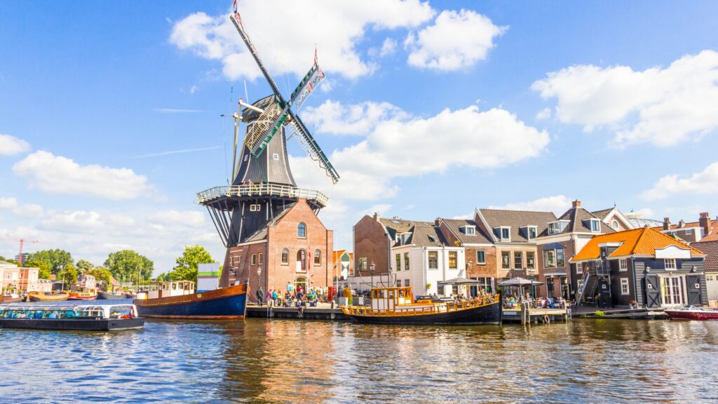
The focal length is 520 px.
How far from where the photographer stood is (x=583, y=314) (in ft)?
135

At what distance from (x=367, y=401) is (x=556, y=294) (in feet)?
139

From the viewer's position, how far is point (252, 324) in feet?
123

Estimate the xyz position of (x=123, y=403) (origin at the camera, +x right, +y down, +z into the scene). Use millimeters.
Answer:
(-6479, 5552, 14305)

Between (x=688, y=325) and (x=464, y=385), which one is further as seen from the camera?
(x=688, y=325)

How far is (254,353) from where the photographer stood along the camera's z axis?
74.2 feet

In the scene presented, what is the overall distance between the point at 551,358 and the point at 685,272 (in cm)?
2823

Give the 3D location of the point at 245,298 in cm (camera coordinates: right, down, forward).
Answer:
(-915, 779, 4197)

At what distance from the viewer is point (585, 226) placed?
176ft

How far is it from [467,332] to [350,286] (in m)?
32.4

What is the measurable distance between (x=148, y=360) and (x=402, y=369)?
35.2ft

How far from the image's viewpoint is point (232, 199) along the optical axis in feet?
177

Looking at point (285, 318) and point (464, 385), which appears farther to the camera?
point (285, 318)

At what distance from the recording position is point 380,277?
198 ft

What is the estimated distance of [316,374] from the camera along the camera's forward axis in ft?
58.2

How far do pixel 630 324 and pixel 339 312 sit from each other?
68.0 feet

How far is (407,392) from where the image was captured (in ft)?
49.4

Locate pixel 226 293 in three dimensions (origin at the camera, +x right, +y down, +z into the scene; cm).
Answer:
(-1072, 742, 4212)

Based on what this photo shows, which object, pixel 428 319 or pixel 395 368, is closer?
pixel 395 368

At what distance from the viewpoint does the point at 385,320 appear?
3656 cm

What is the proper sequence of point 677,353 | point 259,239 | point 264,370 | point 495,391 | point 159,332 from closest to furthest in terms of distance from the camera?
1. point 495,391
2. point 264,370
3. point 677,353
4. point 159,332
5. point 259,239

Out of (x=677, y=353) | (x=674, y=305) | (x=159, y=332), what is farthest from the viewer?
(x=674, y=305)

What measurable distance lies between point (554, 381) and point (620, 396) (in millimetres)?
2282
